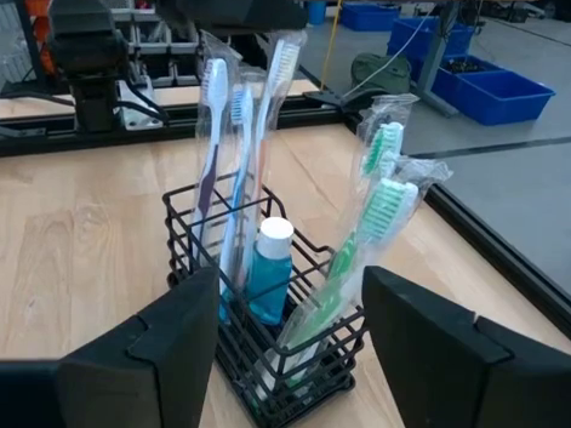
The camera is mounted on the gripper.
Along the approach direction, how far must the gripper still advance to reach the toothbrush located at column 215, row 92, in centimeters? 16.5 cm
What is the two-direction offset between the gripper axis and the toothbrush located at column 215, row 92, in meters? 0.035 m to the left and 0.040 m up
